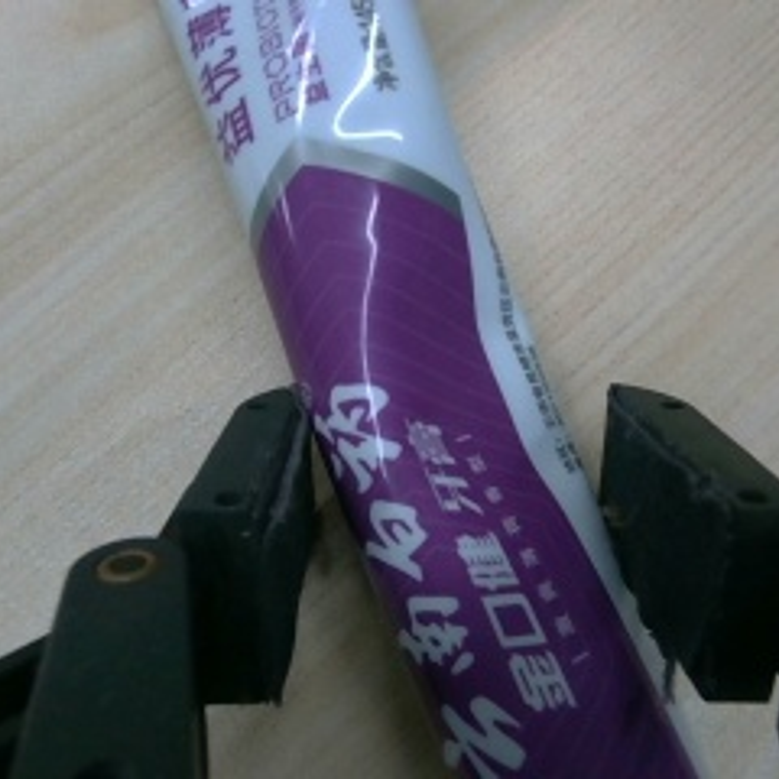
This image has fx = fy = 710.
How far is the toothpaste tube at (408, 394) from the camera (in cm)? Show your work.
True size ≈ 2.7 cm
Edges: (317, 428), (530, 350)
Size in the image = sqrt((530 - 317)^2 + (428 - 350)^2) = 227 px
Depth = focal length * true size / size in the image = 710 * 2.7 / 227 = 8.4 cm
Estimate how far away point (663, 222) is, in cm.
11.9
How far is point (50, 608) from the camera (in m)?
0.104
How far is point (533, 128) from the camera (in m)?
0.121
